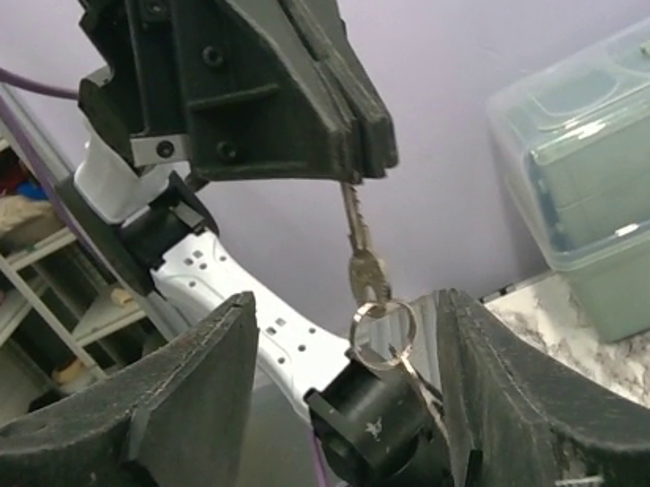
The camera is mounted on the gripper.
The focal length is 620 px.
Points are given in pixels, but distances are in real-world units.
The distance separating the spot at column 485, row 130 and the spot at column 166, row 276 is roughly 376 mm.
Comparing the spot at column 26, row 122 with the spot at column 166, row 276, the object at greater depth is the spot at column 26, row 122.
Along the camera's viewing axis, the spot at column 485, row 130 is 676 mm out.
The spot at column 598, row 248 is at a depth of 490 mm.
The distance between the lens and the spot at column 122, row 341 is 2865 mm.
Of the spot at column 11, row 282 and the spot at column 488, row 37, the camera is closer to the spot at column 488, row 37.
The distance from the spot at column 122, row 341 to the spot at column 11, row 282 is 517 mm.
The Euclidean distance from the spot at column 598, row 248 to the spot at column 26, row 122 measures 571 mm.
